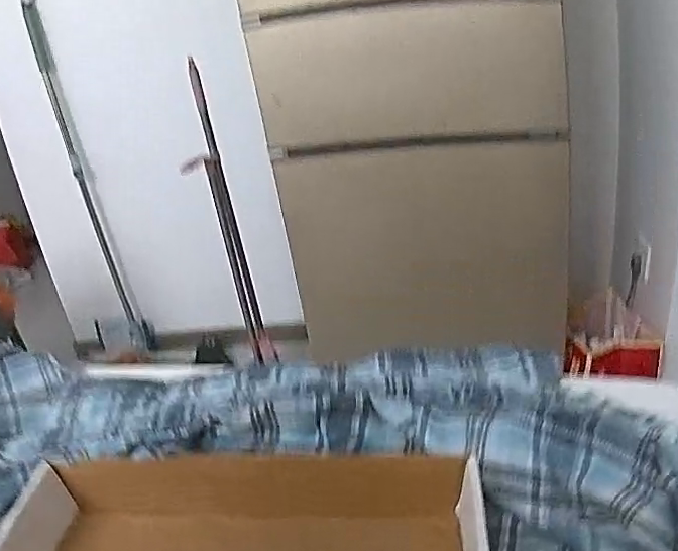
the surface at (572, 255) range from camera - 1666 mm.
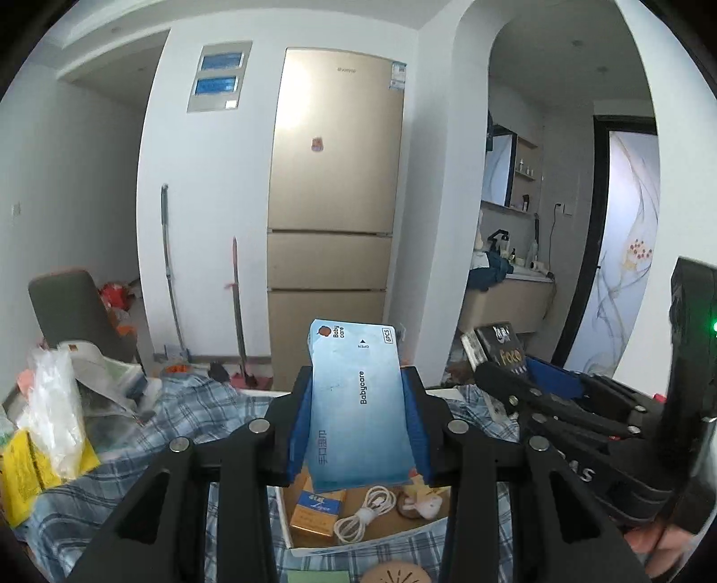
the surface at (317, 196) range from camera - 1024 mm.
